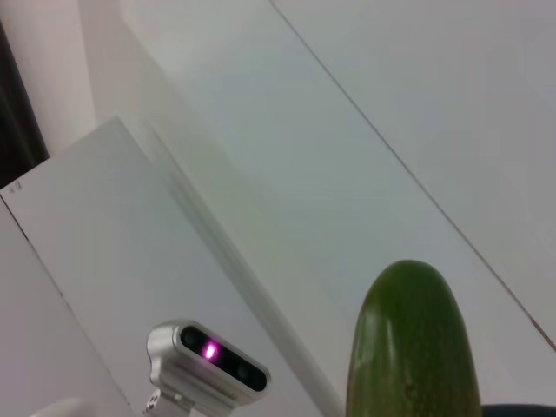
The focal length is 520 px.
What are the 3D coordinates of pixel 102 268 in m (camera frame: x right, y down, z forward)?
(-0.433, 0.140, 1.260)

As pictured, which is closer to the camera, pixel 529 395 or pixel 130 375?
pixel 529 395

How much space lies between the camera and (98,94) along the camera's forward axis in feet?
4.699

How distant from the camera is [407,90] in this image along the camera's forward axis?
1.648 ft

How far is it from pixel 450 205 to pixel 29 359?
105.6 cm

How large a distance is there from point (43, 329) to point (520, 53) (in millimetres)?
1174

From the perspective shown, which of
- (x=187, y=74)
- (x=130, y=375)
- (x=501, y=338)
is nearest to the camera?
(x=501, y=338)

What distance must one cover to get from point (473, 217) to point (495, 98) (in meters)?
0.133

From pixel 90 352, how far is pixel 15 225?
369 mm

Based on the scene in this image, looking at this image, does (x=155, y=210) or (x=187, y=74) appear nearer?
(x=187, y=74)

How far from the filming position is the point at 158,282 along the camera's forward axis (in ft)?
4.068

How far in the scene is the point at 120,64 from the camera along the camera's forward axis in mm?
1151

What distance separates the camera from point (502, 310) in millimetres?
554

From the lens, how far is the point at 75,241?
1281 millimetres

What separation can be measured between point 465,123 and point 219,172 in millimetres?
617

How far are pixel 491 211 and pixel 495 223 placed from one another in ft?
0.044

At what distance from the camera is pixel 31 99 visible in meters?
2.360

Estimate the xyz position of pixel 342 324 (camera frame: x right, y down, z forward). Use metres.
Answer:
(0.100, 0.195, 0.897)

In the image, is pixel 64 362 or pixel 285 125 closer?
pixel 285 125

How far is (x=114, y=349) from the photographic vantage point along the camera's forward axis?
1210 millimetres

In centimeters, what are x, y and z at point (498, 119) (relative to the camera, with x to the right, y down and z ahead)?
(17.8, -7.6, 44.1)

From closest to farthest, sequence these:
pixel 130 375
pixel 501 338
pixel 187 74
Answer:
1. pixel 501 338
2. pixel 187 74
3. pixel 130 375

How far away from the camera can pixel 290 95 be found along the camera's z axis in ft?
2.184
